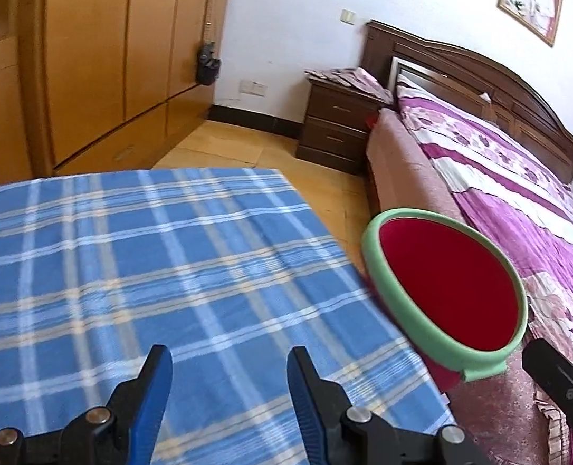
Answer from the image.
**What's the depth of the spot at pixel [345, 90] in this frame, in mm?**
1706 mm

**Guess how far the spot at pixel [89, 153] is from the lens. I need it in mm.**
892 mm

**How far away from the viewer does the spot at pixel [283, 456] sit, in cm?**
17.6 cm

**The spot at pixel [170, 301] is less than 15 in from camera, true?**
yes

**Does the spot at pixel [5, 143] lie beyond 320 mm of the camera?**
yes

